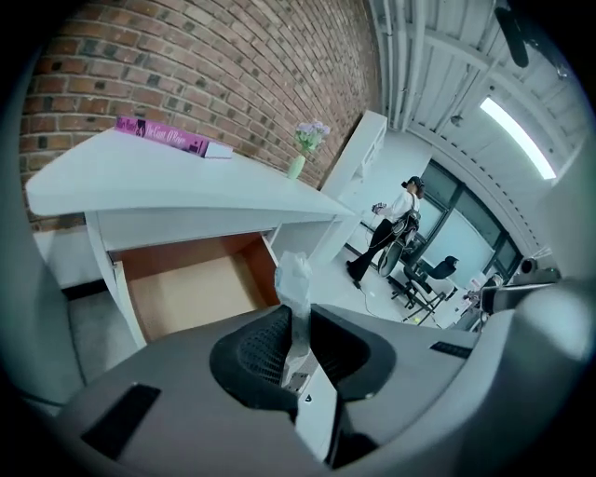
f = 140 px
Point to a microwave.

No microwave visible

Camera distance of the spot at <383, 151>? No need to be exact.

242 centimeters

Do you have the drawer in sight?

Yes

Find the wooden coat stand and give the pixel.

Not found

